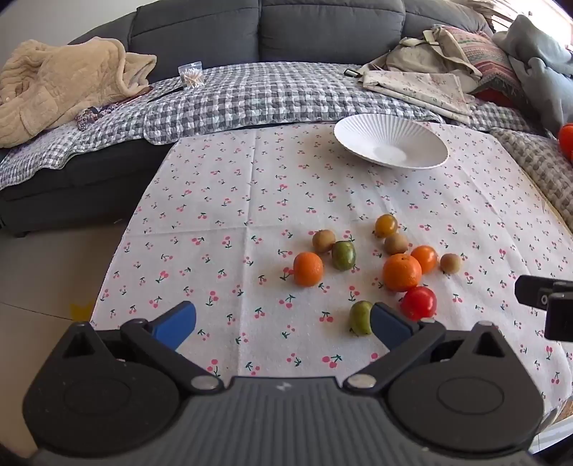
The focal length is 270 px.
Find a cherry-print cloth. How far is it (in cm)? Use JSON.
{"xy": [215, 233], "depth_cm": 34.6}
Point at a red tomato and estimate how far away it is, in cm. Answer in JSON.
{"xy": [418, 303], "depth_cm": 23.4}
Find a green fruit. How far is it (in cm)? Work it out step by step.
Location: (343, 250)
Edges: (343, 241), (343, 270)
Size in the image = 270 - 241 = 29 px
True size ≈ 3.3 cm
Depth = focal length * true size / size in the image = 270 * 3.3 / 29 = 30.7 cm
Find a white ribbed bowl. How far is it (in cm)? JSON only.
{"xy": [385, 139], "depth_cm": 47.5}
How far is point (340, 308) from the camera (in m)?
0.27
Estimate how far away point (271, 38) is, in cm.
82.8
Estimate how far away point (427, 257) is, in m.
0.27
